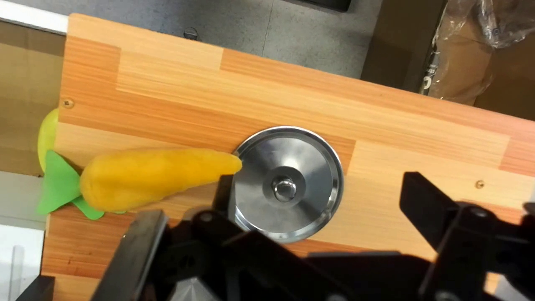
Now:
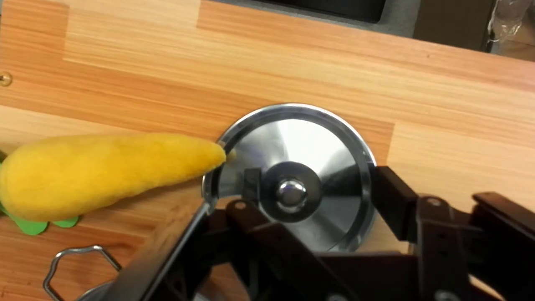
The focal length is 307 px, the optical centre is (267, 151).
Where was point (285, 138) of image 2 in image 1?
[281, 150]
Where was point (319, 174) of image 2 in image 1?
[304, 174]
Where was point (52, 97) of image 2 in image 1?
[107, 117]
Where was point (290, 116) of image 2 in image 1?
[286, 134]
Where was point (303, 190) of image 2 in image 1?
[293, 185]
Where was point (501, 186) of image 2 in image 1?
hidden
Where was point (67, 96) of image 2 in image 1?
[120, 117]
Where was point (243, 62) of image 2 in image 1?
[253, 95]
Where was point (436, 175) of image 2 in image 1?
[381, 175]
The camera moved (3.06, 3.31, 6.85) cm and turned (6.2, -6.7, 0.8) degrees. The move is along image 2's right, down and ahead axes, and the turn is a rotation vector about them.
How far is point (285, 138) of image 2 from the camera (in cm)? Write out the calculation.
In image 1: (281, 150)
Lens distortion: small
Without the rotation = (281, 150) rotated by (-6.2, 6.7, -0.8) degrees = (318, 183)
Disparity in y = 183 - 138 = 45 px
Pixels from centre = 183 - 151 = 32 px
Depth = (focal length × move down - pixels from centre × move ahead) / disparity = (307 × 3.31 - 32 × 6.85) / 45 = (1016.17 - 219.2) / 45 = 796.97 / 45 = 17.7 cm
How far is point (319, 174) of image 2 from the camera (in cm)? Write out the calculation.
In image 1: (304, 174)
Lens distortion: small
Without the rotation = (304, 174) rotated by (-6.2, 6.7, -0.8) degrees = (343, 208)
Disparity in y = 208 - 174 = 34 px
Pixels from centre = 208 - 151 = 57 px
Depth = (focal length × move down - pixels from centre × move ahead) / disparity = (307 × 3.31 - 57 × 6.85) / 34 = (1016.17 - 390.45) / 34 = 625.72 / 34 = 18.4 cm
